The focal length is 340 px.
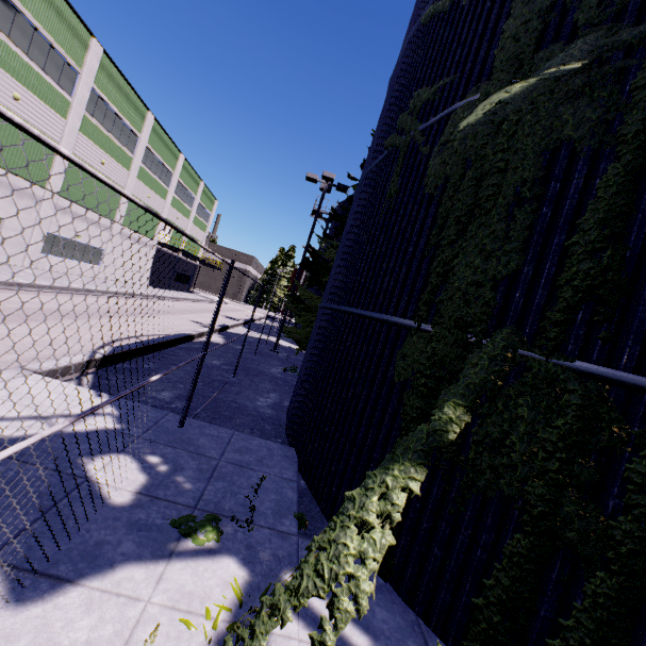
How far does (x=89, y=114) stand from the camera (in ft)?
74.3

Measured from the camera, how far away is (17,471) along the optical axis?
11.9 feet

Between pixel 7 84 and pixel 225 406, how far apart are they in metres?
21.5

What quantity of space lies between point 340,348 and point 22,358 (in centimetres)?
700

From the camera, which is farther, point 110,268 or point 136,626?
point 110,268

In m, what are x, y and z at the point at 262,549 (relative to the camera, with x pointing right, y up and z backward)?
(-0.65, -2.41, -3.66)

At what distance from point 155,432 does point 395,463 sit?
13.9 feet

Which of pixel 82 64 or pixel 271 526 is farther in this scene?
pixel 82 64

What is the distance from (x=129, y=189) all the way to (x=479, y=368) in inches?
1349

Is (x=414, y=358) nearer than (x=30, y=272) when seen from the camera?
Yes

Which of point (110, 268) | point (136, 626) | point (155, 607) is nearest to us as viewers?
point (136, 626)

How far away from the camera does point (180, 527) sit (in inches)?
141

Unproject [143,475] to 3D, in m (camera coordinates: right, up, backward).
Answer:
(-2.24, -1.90, -4.25)

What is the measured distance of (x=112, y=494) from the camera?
3.75 metres

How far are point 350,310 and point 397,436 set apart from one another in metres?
2.33

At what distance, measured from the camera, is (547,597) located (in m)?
2.77

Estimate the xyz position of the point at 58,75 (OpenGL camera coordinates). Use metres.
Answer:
(-15.56, 14.58, -19.52)

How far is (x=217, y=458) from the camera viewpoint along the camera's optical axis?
5.25 meters

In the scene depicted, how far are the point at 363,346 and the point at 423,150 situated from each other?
3067mm

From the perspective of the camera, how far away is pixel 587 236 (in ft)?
9.93

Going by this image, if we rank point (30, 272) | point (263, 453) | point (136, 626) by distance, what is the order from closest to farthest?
1. point (136, 626)
2. point (263, 453)
3. point (30, 272)

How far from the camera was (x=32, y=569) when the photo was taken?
8.34 ft

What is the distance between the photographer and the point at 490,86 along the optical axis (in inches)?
165
